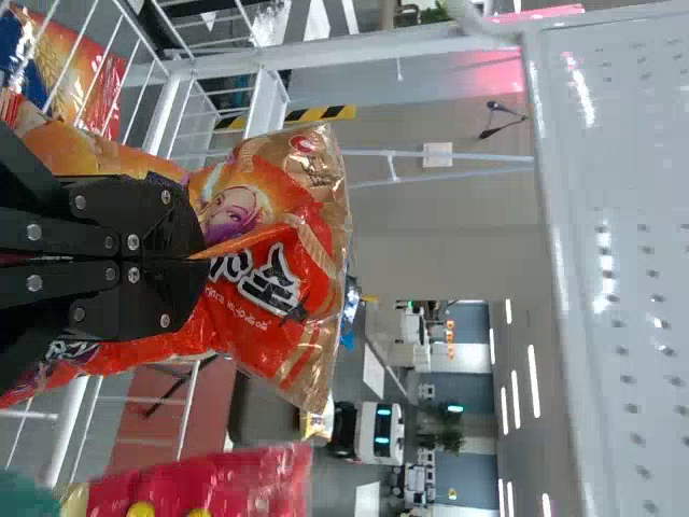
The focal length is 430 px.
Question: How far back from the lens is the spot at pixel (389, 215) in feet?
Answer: 5.6 feet

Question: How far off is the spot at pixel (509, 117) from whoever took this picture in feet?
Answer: 5.6 feet

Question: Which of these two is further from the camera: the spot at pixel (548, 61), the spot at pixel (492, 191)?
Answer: the spot at pixel (492, 191)

